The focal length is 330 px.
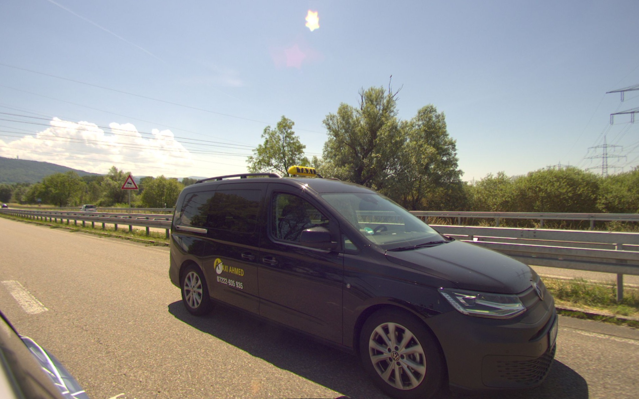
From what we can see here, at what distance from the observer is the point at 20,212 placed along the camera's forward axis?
136 ft

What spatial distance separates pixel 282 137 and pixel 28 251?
104 feet

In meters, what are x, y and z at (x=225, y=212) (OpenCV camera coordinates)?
(-1.54, 0.25, 5.74)

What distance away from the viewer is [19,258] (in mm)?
9459

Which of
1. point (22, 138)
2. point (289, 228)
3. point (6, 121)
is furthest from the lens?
point (22, 138)

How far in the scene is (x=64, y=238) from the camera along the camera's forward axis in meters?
15.5

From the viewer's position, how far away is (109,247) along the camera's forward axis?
11707 mm

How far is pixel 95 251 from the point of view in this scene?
10.6 m

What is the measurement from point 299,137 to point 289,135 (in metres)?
1.40

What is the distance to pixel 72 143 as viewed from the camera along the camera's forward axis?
42399 mm

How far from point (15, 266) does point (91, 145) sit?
43.3 m

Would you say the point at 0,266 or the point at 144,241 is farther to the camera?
the point at 144,241

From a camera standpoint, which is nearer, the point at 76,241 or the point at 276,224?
the point at 276,224

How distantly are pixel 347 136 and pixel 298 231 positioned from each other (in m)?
28.9

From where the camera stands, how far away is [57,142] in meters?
40.9

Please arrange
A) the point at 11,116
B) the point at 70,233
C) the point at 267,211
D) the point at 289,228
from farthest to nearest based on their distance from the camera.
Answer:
the point at 11,116, the point at 70,233, the point at 267,211, the point at 289,228

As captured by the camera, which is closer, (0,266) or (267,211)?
(267,211)

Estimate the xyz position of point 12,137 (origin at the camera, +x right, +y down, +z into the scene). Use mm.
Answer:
(-33934, -6641, 37310)

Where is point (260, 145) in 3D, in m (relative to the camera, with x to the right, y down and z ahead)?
(-6.44, -6.14, 39.71)

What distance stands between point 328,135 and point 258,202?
3016cm

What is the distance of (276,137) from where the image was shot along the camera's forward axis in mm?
44145

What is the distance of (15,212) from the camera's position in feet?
137

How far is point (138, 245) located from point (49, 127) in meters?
28.9
